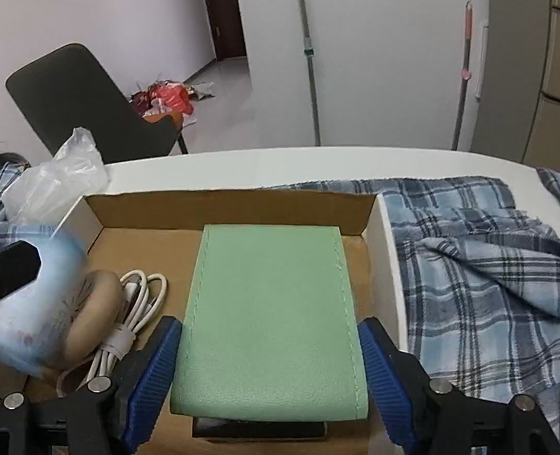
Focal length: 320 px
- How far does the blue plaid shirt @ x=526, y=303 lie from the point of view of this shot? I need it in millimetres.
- 171mm.
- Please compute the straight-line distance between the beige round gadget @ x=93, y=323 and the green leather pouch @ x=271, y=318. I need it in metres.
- 0.108m.
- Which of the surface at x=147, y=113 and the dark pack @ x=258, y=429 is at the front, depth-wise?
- The dark pack @ x=258, y=429.
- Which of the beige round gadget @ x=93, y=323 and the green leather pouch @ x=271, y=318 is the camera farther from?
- The beige round gadget.
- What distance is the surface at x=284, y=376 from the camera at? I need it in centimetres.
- 10.1cm.
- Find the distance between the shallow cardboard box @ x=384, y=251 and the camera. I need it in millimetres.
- 172mm.
